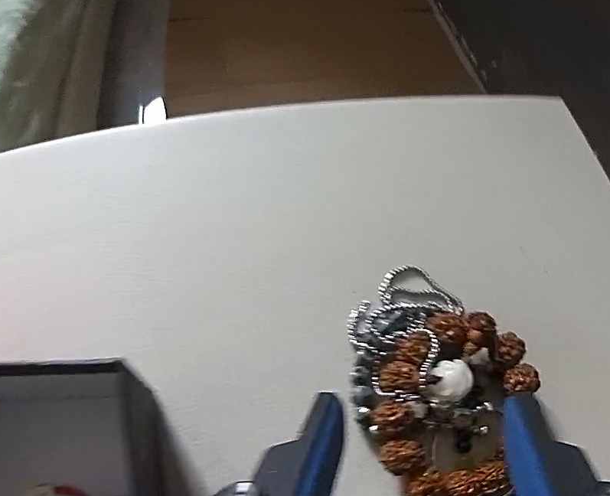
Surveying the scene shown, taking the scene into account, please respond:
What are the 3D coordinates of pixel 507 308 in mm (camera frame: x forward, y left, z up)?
(241, -111, -33)

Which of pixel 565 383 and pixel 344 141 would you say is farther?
pixel 344 141

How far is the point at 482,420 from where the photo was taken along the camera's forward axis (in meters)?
0.206

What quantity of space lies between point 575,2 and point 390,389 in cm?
81.0

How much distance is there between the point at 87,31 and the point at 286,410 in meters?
0.658

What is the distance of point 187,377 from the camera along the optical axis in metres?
0.211

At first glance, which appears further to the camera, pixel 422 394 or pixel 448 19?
pixel 448 19

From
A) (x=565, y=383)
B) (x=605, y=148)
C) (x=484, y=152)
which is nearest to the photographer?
(x=565, y=383)

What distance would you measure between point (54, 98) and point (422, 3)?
101.7 cm

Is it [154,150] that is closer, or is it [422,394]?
[422,394]

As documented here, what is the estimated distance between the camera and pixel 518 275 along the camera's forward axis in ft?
0.826

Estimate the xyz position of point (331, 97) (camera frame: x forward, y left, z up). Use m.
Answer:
(0.915, -0.042, 0.301)

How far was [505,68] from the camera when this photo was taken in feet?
2.949

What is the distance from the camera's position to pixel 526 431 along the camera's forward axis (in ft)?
0.288

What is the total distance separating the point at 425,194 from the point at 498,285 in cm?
7.0

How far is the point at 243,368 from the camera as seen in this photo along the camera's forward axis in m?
0.216

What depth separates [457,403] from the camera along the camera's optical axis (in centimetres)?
19.9

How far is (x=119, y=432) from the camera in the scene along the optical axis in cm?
19.1

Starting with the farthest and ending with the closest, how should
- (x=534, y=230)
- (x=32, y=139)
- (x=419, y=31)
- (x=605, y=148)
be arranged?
1. (x=419, y=31)
2. (x=605, y=148)
3. (x=32, y=139)
4. (x=534, y=230)

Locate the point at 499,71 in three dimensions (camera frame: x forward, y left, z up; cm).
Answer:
(91.9, -40.5, 39.6)

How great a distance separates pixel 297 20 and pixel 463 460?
1.053 meters

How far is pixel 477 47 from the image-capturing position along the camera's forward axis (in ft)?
3.219

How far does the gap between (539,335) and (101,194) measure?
26.0 centimetres
